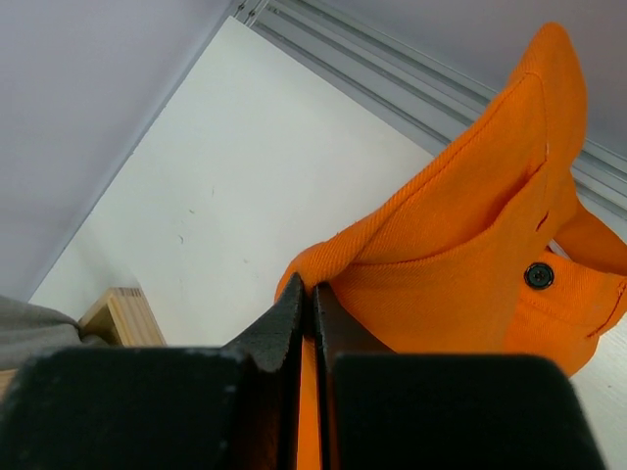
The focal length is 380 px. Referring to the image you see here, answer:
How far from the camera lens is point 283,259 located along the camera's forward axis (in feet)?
1.491

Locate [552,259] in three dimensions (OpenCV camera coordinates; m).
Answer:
(0.187, 0.020, 0.300)

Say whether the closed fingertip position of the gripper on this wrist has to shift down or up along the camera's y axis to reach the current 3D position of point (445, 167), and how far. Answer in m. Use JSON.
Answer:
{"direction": "up", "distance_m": 0.044}

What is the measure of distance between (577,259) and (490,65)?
20.7 centimetres

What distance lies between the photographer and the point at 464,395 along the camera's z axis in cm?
3.1

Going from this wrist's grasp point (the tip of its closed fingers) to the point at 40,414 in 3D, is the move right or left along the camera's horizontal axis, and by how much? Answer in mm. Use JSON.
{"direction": "left", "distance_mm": 19}

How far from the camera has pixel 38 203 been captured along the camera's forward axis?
1.976 ft

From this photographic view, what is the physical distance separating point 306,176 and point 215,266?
16.9cm

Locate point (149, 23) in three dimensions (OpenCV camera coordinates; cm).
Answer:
(-23.6, -30.1, 54.0)

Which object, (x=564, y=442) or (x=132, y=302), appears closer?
(x=564, y=442)

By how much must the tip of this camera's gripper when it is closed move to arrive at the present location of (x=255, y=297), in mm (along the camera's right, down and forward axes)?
(-69, 58, 315)

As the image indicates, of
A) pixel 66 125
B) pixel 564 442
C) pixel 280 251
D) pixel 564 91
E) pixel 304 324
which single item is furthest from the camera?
pixel 66 125

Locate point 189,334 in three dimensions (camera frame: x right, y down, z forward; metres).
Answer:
(-0.164, 0.130, 0.500)

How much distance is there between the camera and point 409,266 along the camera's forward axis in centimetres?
15.9

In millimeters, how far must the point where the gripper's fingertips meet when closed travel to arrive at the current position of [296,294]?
33

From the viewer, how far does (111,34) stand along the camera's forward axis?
1.700 feet

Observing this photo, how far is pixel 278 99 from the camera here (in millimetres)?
502

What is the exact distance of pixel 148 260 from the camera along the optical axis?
559mm

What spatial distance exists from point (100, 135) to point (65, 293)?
270mm

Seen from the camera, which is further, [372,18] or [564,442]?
[372,18]

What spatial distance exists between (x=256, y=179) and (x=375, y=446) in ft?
1.575

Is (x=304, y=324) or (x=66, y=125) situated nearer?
(x=304, y=324)

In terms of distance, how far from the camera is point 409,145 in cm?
41.0

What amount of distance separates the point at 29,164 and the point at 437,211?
625 mm

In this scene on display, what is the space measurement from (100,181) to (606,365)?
713mm

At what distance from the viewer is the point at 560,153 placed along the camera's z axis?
0.652 feet

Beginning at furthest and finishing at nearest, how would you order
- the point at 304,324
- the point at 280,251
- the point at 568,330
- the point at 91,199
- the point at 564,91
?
the point at 91,199
the point at 280,251
the point at 568,330
the point at 564,91
the point at 304,324
